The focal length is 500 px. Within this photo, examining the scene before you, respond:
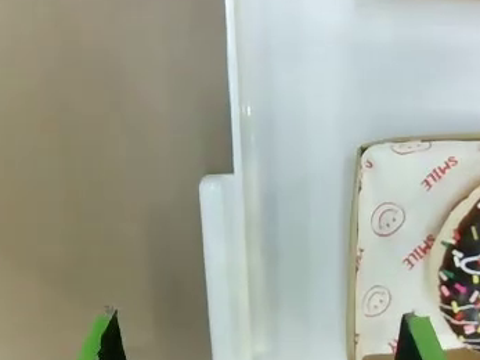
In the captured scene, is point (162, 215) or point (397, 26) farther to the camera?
point (162, 215)

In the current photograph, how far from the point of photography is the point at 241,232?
22.3 cm

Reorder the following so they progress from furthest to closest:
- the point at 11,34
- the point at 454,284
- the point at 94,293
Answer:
1. the point at 94,293
2. the point at 11,34
3. the point at 454,284

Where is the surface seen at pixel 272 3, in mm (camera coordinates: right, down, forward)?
(14, -79, 216)

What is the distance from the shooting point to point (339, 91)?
0.741 ft

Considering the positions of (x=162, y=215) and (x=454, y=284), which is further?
(x=162, y=215)

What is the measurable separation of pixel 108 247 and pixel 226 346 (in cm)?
8.0

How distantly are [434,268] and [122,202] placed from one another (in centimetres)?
15.8

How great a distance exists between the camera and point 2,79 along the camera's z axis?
9.30 inches

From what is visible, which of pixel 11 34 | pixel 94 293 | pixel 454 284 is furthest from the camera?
pixel 94 293

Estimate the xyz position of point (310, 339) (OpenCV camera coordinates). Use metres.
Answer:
(0.037, 0.083, 0.250)

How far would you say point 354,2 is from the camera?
0.710ft

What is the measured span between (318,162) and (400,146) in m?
0.040

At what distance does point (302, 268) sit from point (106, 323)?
12.2 centimetres

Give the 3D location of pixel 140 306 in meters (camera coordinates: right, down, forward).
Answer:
(-0.054, 0.068, 0.262)

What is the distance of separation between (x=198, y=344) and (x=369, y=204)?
0.122 metres

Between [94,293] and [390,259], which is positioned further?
[94,293]

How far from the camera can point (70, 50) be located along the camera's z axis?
233 mm

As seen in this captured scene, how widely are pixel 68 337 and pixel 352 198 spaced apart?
6.93 inches

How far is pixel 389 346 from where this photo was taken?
0.829ft

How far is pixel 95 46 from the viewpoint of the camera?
0.761 feet

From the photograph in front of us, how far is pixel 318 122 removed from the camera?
0.750 ft

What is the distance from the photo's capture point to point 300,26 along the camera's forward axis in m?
0.219
